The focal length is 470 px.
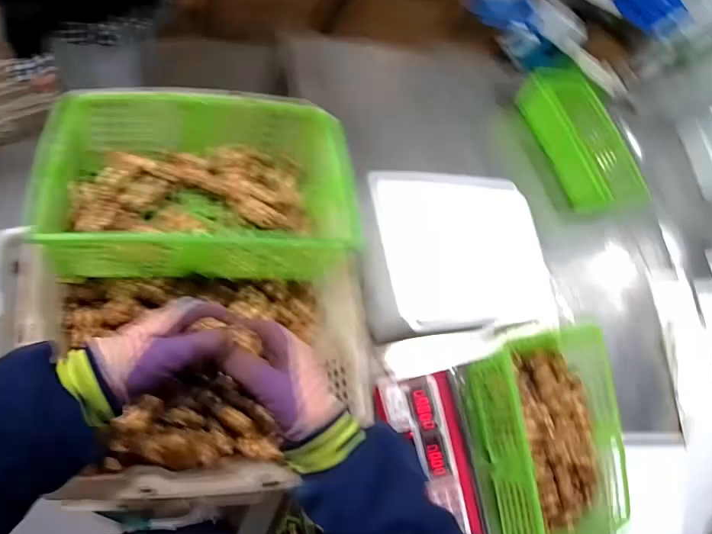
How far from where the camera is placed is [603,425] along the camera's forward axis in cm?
64.2

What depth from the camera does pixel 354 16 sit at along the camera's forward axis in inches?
71.77

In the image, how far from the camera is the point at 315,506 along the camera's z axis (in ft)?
1.142

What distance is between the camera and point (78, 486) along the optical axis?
35.4 centimetres

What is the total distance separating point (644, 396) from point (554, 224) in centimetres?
47.8

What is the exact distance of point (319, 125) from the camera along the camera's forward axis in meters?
0.591

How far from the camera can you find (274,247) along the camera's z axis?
1.816 feet

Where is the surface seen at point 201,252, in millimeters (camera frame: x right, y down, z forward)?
(-174, -20, 513)

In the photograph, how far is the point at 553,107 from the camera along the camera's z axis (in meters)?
0.978

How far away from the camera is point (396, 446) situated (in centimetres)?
36.8

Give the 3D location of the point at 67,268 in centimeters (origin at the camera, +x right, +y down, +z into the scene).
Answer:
(-32.3, -1.2, 45.9)

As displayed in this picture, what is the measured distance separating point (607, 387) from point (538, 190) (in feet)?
1.747

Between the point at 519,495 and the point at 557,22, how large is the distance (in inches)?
95.62

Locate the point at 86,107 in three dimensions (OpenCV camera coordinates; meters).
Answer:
(-0.334, -0.220, 0.503)

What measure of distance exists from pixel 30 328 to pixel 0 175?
1.253m

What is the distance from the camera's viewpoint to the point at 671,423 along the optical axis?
957 mm
